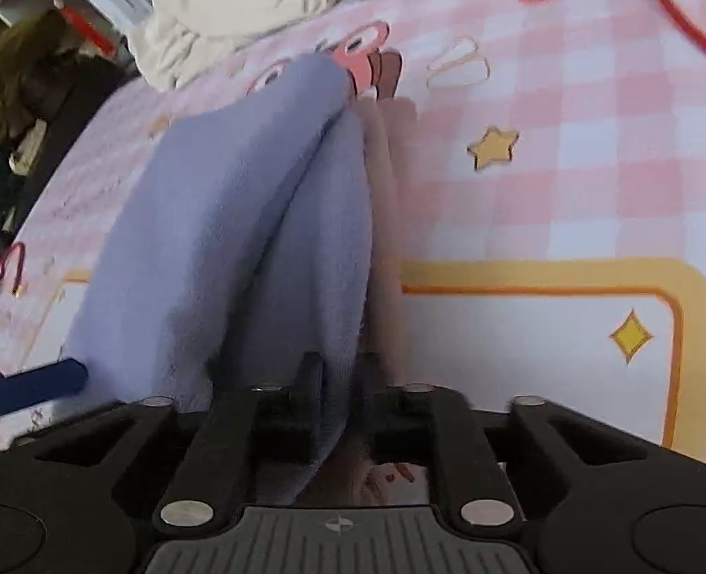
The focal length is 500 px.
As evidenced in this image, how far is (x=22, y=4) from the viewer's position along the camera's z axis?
0.774m

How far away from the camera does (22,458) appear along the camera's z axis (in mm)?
61

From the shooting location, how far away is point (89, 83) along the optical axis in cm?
75.6

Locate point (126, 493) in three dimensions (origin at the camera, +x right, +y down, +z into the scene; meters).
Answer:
(-0.031, 0.030, 0.063)

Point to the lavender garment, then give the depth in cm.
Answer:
(244,233), 16.9 cm

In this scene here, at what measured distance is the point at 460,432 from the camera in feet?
0.265

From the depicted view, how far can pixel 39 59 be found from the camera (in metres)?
0.711

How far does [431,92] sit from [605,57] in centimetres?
10.0

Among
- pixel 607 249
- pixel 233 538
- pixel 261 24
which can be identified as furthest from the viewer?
pixel 261 24

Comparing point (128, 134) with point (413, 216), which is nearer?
point (413, 216)

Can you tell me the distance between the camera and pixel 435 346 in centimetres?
19.1

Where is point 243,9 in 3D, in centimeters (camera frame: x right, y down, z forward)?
(-11.3, -28.6, 46.5)

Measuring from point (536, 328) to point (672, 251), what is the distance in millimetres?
57

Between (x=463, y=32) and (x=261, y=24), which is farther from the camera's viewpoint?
(x=261, y=24)

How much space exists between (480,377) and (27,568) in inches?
6.09

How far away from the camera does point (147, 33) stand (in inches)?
22.86

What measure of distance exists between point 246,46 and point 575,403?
0.476 meters

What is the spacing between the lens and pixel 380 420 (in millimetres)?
95
